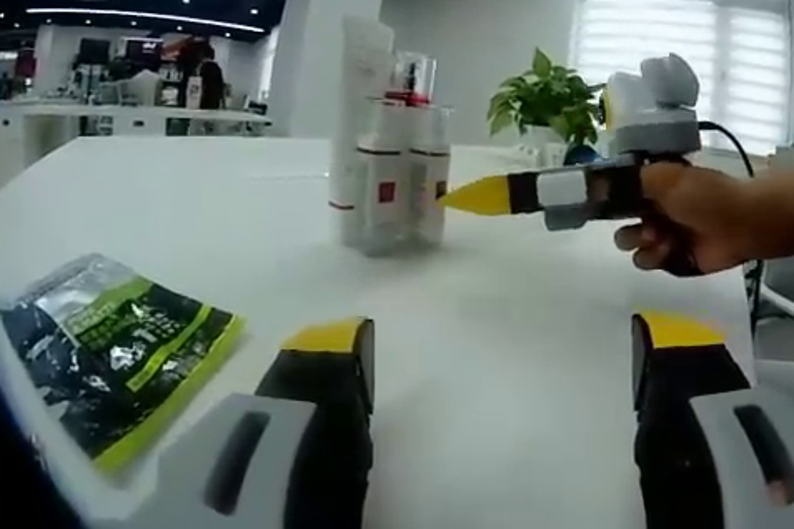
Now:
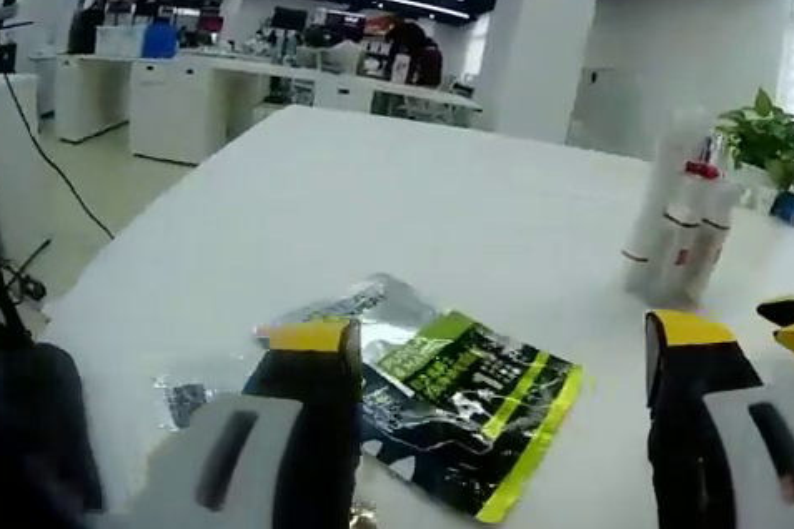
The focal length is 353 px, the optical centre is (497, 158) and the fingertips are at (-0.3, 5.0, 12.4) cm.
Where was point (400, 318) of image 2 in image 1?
[95, 287]
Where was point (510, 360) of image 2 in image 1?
[175, 316]
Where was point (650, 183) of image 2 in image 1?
[340, 118]
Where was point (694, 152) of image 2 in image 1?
[394, 80]
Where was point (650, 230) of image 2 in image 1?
[349, 172]
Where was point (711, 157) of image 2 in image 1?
[417, 81]
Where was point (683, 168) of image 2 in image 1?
[377, 96]
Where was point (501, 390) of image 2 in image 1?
[155, 342]
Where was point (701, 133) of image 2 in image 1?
[400, 57]
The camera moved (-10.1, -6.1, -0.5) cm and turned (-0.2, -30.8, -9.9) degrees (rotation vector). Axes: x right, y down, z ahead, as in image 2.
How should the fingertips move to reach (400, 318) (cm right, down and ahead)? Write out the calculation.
Same point in image 1: (95, 287)
Lens distortion: noticeable, but triangulation still works here
Without the rotation = (95, 287) rotated by (0.2, 30.8, 9.9) degrees = (373, 210)
Parallax in y = 210 - 318 = -108 px
Pixels from centre = 210 - 158 = 52 px
Depth = (focal length · move down - pixels from centre · move ahead) / parallax = (353 · (-6.1) - 52 · (-0.5)) / (-108) = (-2153.3 - (-26)) / (-108) = -2127.3 / (-108) = 19.7 cm
Right of the camera ≈ -6.0 cm
Down from the camera ≈ 10.0 cm
From the fingertips = (right, down, depth) - fingertips = (-6.0, 10.0, 19.7) - (-0.3, 5.0, 12.4) = (-5.7, 5.0, 7.3) cm
Is that point where the fingertips would close? no
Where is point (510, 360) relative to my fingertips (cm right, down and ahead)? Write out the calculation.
Same point in image 1: (175, 316)
Lens distortion: noticeable, but triangulation still works here
Without the rotation = (175, 316) rotated by (0.2, 30.8, 9.9) degrees = (409, 245)
Parallax in y = 245 - 360 = -115 px
Pixels from centre = 245 - 158 = 87 px
Depth = (focal length · move down - pixels from centre · move ahead) / parallax = (353 · (-6.1) - 87 · (-0.5)) / (-115) = (-2153.3 - (-43.5)) / (-115) = -2109.8 / (-115) = 18.3 cm
Right of the camera ≈ 0.7 cm
Down from the camera ≈ 11.9 cm
From the fingertips = (right, down, depth) - fingertips = (0.7, 11.9, 18.3) - (-0.3, 5.0, 12.4) = (1.0, 6.9, 5.9) cm
Is that point where the fingertips would close? no
